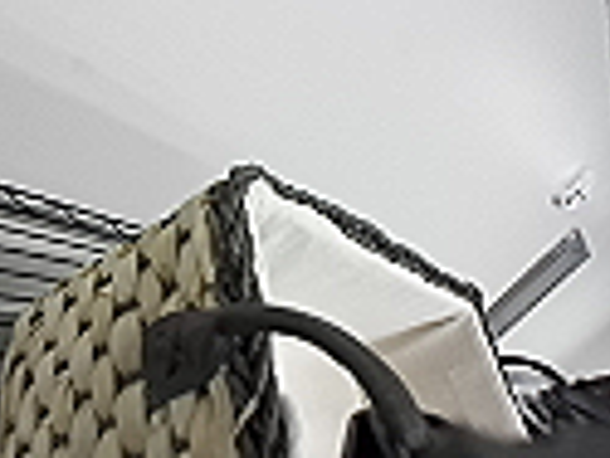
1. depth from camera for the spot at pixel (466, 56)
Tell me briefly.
29.0 in, roughly.
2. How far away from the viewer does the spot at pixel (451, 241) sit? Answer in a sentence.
Its depth is about 45.1 in.
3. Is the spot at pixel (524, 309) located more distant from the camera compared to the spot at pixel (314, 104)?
yes
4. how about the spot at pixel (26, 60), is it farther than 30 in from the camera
no
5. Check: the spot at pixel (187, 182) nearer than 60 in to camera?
yes
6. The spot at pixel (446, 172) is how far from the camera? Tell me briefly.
36.7 in, roughly.
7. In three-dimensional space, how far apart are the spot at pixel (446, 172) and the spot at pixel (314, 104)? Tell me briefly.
roughly 16.0 in
